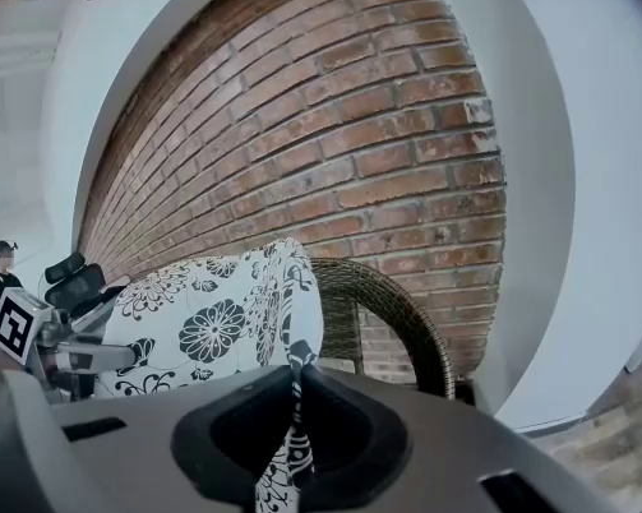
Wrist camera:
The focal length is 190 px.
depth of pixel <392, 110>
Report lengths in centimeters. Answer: The camera is 28.4cm from pixel <392, 110>.
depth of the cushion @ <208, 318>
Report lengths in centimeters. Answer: The camera is 20.5cm from the cushion @ <208, 318>.
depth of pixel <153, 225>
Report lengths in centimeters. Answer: The camera is 59.1cm from pixel <153, 225>.
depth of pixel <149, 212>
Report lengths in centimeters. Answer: The camera is 56.5cm from pixel <149, 212>.
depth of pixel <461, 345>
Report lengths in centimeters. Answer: The camera is 45.8cm from pixel <461, 345>.
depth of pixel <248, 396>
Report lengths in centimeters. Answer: The camera is 6.3cm from pixel <248, 396>.
